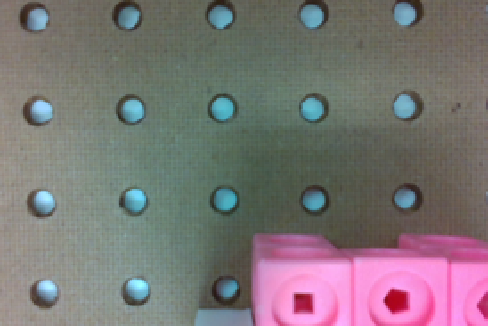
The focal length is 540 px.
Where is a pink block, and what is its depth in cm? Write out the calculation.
Position in the image: (401, 284)
Edge pixels: (355, 300), (447, 300)
Apparent size = 447 - 355 = 92 px
Actual size ≈ 1.8 cm
Distance from the camera = focal length × actual size / apparent size = 540 × 1.8 / 92 = 10.6 cm
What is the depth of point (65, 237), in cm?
15.1
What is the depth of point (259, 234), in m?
0.150
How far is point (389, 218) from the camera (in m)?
0.151
